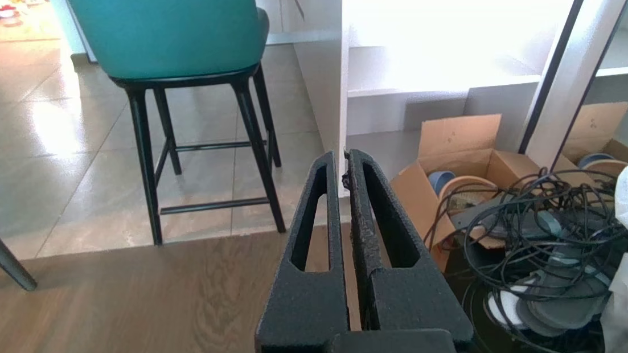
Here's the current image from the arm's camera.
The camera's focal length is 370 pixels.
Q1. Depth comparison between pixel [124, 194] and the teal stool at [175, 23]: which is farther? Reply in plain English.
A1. The more distant is pixel [124, 194].

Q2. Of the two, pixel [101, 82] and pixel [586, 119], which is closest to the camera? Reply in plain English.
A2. Pretty sure it's pixel [586, 119].

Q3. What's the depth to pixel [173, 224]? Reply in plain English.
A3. 122.4cm.

